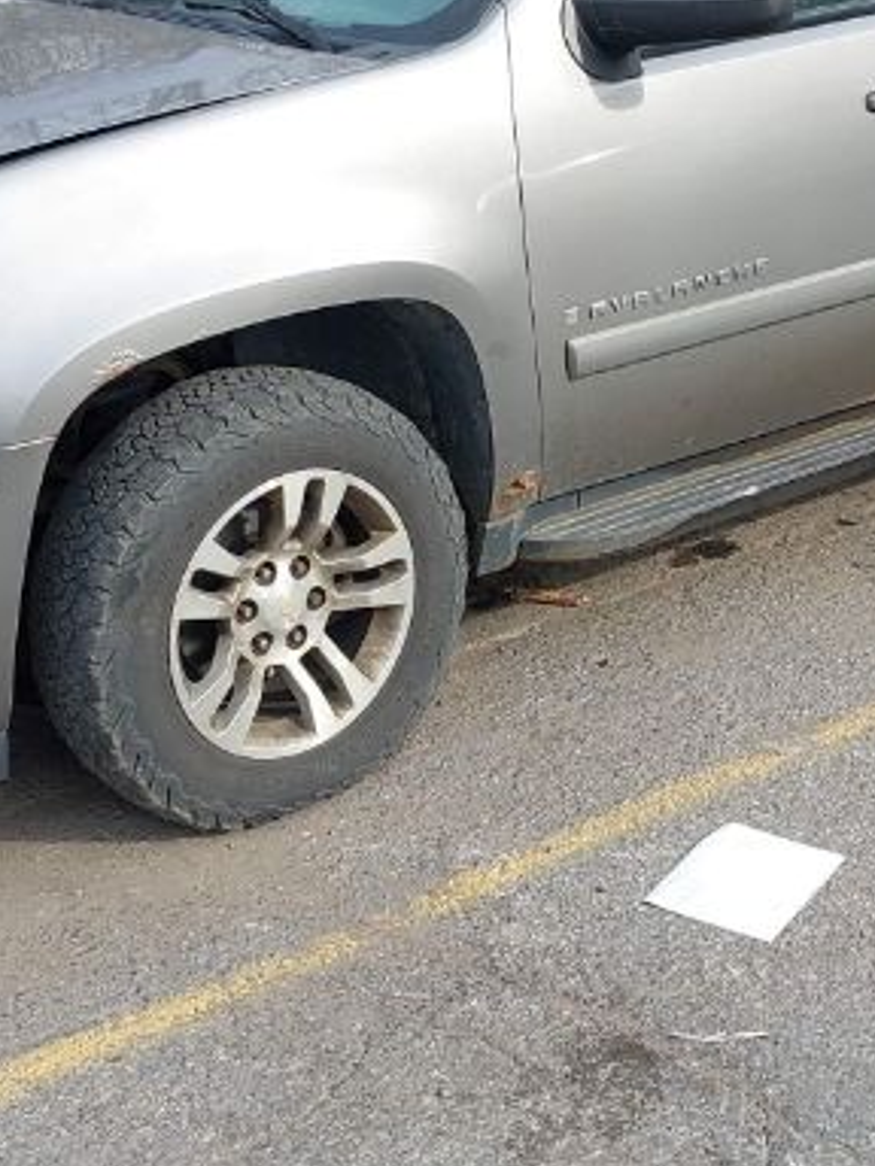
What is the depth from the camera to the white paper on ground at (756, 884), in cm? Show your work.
Edge pixels: (646, 901), (843, 857)
Physical size across the view ~ 32.7 cm
Size in pixels = sqrt((843 - 646)**2 + (901 - 857)**2) = 202 px
Focal length ~ 2070 px
Distance from the camera = focal length * physical size / size in pixels = 2070 * 32.7 / 202 = 335.1 cm
